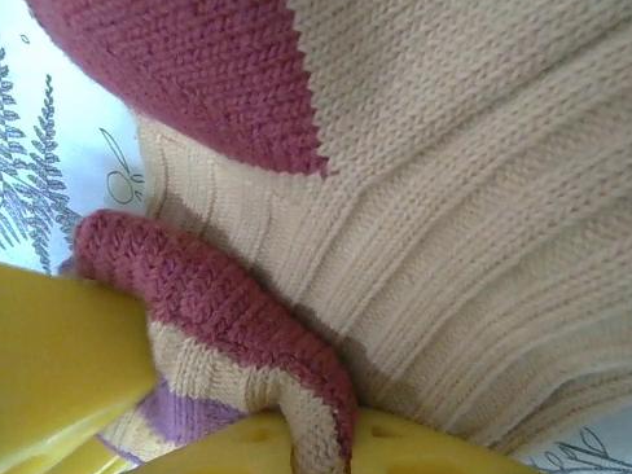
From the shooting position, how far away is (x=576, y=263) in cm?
6.8

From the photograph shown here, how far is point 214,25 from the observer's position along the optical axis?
0.205 feet

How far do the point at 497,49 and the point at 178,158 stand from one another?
2.54 inches

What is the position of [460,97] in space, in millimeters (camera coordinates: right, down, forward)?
(19, -18, 66)

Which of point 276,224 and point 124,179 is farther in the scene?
point 124,179

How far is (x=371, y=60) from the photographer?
68mm

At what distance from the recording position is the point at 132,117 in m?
0.106

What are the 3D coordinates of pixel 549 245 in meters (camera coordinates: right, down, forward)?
(0.032, 0.001, 0.068)

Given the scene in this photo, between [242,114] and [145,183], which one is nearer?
[242,114]

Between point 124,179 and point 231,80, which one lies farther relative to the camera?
point 124,179

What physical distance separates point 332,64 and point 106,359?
0.064 meters

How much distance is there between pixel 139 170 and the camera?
0.111 m

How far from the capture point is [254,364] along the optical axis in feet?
0.272

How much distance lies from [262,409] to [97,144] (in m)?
0.071

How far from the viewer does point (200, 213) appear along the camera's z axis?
0.337 ft

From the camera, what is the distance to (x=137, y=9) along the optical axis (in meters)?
0.062

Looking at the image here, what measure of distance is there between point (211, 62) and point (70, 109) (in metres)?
0.067

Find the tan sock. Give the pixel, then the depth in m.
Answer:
(479, 188), 0.070 m
